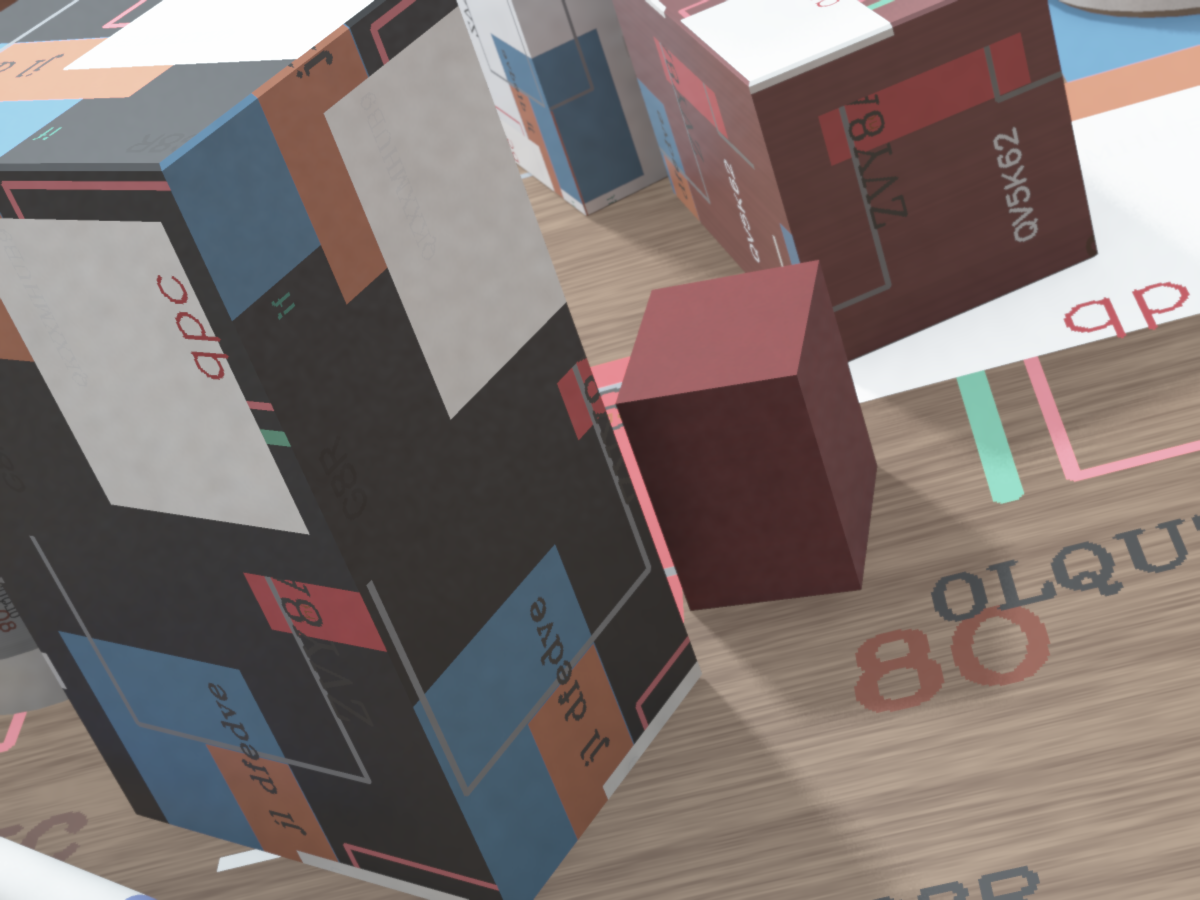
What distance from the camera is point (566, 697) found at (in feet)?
1.13

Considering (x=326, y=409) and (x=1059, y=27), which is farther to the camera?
(x=1059, y=27)

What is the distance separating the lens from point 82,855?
1.285ft

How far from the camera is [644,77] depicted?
52.7cm

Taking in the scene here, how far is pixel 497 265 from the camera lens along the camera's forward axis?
1.050 feet

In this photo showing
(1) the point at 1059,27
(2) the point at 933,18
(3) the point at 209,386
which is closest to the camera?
(3) the point at 209,386

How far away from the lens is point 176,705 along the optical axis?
0.36 m

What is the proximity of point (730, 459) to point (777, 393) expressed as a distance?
18mm

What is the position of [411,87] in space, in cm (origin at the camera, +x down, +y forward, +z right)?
(-5.4, 30.1, -2.8)

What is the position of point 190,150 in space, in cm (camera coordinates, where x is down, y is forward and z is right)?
(-4.0, 26.7, -5.5)

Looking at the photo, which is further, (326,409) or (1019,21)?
(1019,21)

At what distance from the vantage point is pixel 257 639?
0.33m

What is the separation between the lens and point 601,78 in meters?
0.55

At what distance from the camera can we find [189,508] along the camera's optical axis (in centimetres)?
31.3

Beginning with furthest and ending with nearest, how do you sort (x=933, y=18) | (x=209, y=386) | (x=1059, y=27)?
(x=1059, y=27), (x=933, y=18), (x=209, y=386)

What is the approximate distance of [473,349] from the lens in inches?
12.49

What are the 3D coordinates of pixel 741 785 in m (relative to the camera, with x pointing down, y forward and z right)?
(0.059, 0.351, 0.025)

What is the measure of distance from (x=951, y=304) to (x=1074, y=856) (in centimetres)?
17.1

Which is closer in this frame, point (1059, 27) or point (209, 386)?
point (209, 386)

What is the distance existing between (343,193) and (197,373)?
0.110 ft

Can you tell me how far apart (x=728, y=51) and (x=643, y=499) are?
0.10 m

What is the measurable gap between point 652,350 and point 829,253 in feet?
0.24

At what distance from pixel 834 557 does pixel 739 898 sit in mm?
78
